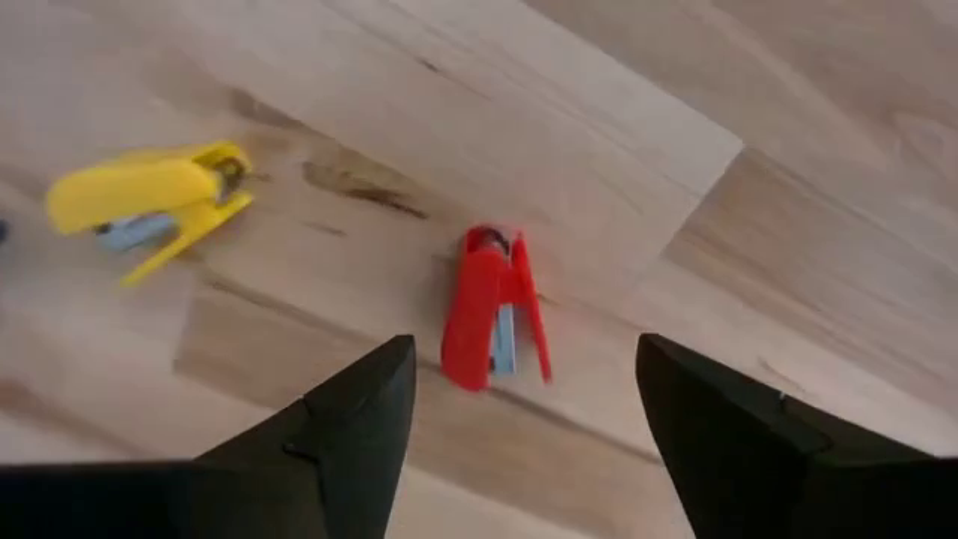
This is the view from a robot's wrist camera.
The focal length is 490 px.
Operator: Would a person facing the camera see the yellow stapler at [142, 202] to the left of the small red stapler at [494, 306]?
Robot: No.
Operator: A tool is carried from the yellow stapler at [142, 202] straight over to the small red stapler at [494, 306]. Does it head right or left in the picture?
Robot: Right.
